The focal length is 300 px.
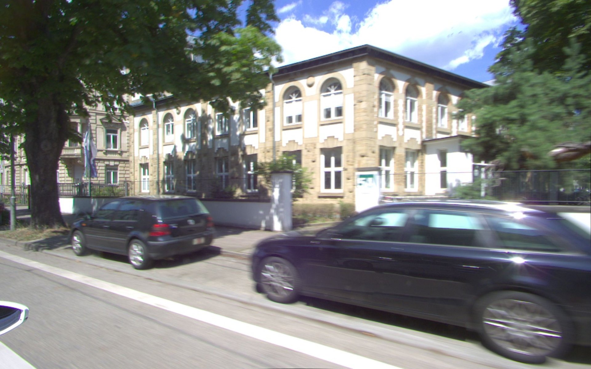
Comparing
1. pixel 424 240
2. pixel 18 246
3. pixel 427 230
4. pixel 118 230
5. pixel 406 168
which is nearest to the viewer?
pixel 424 240

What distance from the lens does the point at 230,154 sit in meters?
19.5

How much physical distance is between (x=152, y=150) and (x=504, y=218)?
81.6 feet

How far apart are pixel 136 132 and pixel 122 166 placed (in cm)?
990

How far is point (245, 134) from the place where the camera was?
18819 millimetres

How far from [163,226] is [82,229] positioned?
108 inches

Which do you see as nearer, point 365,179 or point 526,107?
point 365,179

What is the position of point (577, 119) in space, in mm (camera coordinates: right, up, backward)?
(9321, 2253, -9991)

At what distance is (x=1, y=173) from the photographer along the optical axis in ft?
139

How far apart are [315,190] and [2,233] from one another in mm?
12581

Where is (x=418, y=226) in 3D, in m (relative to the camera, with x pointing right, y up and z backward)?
(1.43, -0.41, -3.53)

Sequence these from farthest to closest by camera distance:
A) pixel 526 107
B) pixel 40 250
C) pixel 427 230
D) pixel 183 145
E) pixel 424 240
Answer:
pixel 183 145, pixel 526 107, pixel 40 250, pixel 427 230, pixel 424 240

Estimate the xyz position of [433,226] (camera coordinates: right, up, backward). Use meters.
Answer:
(1.92, -0.48, -4.20)

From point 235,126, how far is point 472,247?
1685cm

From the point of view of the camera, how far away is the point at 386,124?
15554mm

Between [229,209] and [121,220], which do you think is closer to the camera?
[121,220]

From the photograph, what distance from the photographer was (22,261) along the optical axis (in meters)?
6.91

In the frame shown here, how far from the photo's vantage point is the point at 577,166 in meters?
8.91

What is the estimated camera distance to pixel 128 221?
639 cm

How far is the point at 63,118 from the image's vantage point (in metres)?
11.1

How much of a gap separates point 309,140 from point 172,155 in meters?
11.7

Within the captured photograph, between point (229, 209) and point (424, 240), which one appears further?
point (229, 209)

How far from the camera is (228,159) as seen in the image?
67.2 feet
